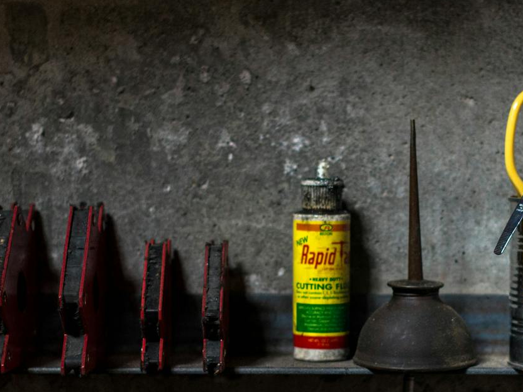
Can you tell if the cutting fluid bottle at [322, 272] is more than 200 cm away from the camera? Answer: nope
Give the depth of pixel [153, 360] relative to the camera. Answer in a sentence. Answer: The depth is 74 cm.
Give the depth of pixel [306, 285] relative to the camera. Answer in a sentence. Answer: I'd say 77 cm.
How long would a straight line from pixel [458, 176] to the cutting fluid bottle at [322, 272] be? Tell me briefly. Answer: Roughly 13 cm in a straight line.
how far pixel [18, 9] from pixel [153, 360]
Tell me briefly. Answer: About 29 cm.
Checking: how far is pixel [458, 176] from my camera right now? Answer in a sentence. Answer: Its depth is about 81 cm.
Need depth of pixel [18, 9] from the camera. Tell me briefly. Answer: 81 cm, roughly.
